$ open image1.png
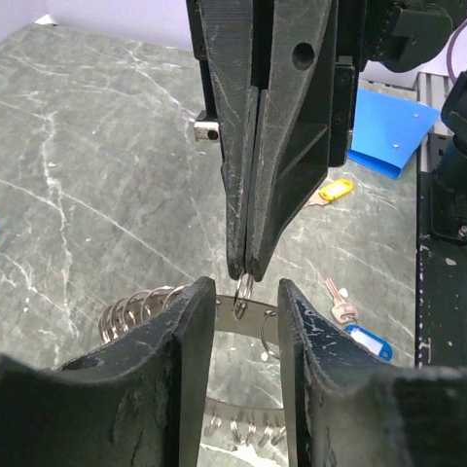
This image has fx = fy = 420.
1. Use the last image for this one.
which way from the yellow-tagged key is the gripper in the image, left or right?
Left
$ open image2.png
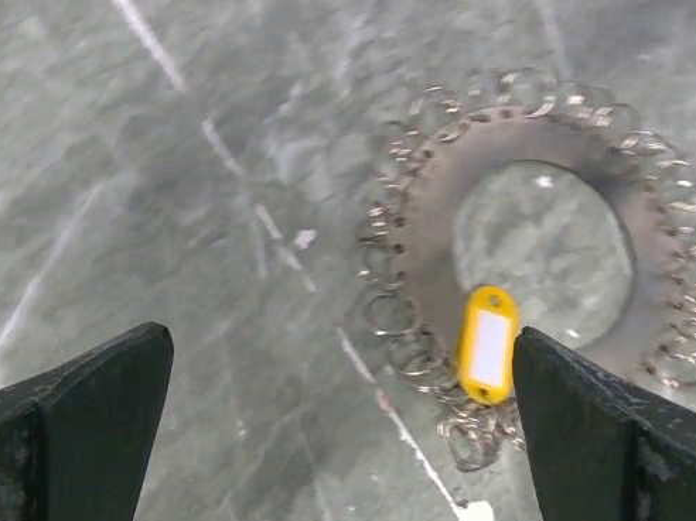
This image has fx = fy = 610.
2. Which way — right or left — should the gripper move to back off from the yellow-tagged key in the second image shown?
Left
